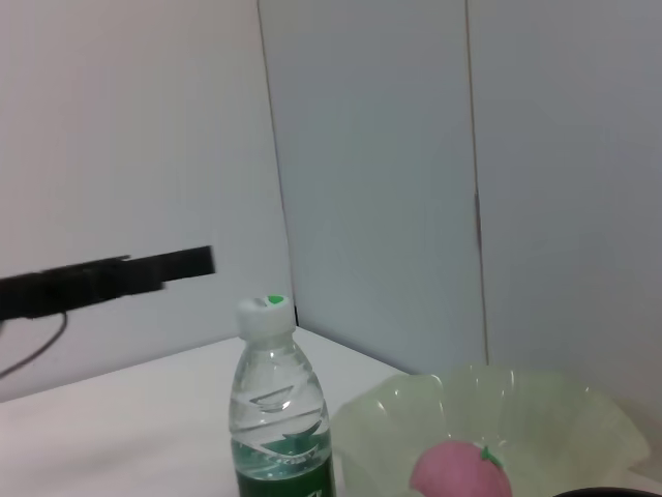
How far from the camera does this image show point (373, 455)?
0.479 meters

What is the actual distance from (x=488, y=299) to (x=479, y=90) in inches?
7.24

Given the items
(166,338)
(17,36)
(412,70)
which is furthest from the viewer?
(166,338)

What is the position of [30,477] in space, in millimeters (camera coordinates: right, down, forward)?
(-269, 199, 553)

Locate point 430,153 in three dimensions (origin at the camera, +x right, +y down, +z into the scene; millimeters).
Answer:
(88, -92, 597)

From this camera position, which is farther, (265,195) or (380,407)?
(265,195)

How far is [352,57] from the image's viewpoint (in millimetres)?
676

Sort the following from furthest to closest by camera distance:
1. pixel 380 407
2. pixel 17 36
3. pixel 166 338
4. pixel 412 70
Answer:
pixel 166 338 > pixel 17 36 > pixel 412 70 > pixel 380 407

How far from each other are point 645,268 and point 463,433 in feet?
0.652

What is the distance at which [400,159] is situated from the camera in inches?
25.12

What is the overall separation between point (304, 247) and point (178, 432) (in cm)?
32.5

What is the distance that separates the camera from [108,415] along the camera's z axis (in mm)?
668

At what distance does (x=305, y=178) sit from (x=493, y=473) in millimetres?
505

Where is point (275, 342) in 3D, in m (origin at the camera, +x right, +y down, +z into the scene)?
(-0.035, 0.052, 0.356)

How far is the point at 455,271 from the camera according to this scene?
1.967ft

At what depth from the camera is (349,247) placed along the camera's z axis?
75.8 cm

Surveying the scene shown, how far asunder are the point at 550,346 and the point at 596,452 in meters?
0.099

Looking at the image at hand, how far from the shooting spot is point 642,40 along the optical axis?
0.403 meters

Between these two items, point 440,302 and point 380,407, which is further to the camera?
point 440,302

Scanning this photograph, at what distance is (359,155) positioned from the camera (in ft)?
2.299

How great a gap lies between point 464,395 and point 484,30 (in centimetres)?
30.3

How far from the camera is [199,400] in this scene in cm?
68.1
